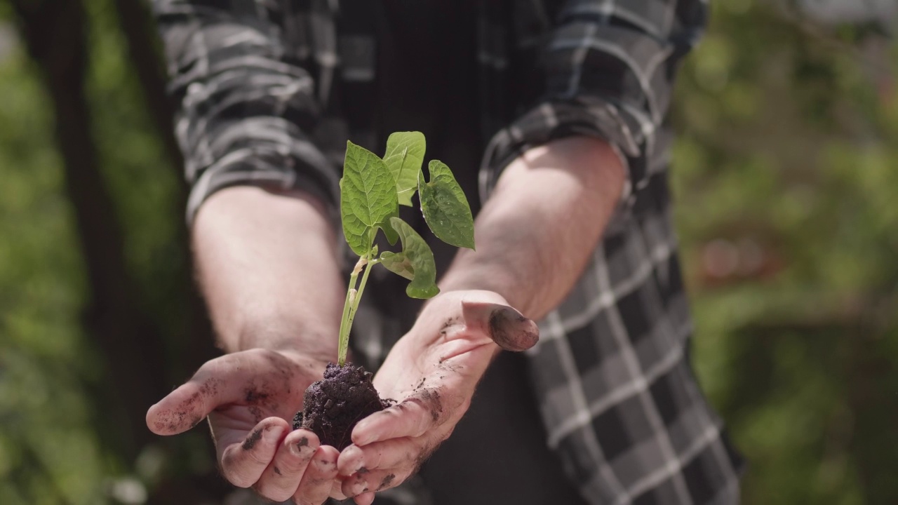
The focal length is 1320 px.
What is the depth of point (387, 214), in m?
0.877
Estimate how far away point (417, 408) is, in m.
0.810
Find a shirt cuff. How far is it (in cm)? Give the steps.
Location: (566, 127)
Edges: (487, 146), (641, 128)
Span in the image = √((641 − 487)² + (146 − 128)²) = 155 px
True span ≈ 13.0 cm
Depth = focal length × true span ÷ span in the image = 1320 × 13.0 ÷ 155 = 110.7 cm
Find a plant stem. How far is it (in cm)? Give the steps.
Location: (353, 304)
Edges: (337, 363), (369, 252)
Span in the image = √((369 − 337)² + (363 − 252)²) = 116 px
True span ≈ 7.8 cm
Depth = focal length × true span ÷ span in the image = 1320 × 7.8 ÷ 116 = 88.8 cm
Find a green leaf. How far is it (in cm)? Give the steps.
Location: (365, 197)
Edges: (362, 255), (365, 149)
Span in the image = √((365 − 362)² + (255 − 149)²) = 106 px
True span ≈ 7.0 cm
Depth = focal length × true span ÷ span in the image = 1320 × 7.0 ÷ 106 = 87.2 cm
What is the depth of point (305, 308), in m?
1.003
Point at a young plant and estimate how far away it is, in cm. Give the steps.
Location: (412, 264)
Edges: (326, 444), (420, 134)
Span in the image = √((420 − 326)² + (444 − 134)²) = 324 px
True span ≈ 21.4 cm
Depth = focal length × true span ÷ span in the image = 1320 × 21.4 ÷ 324 = 87.2 cm
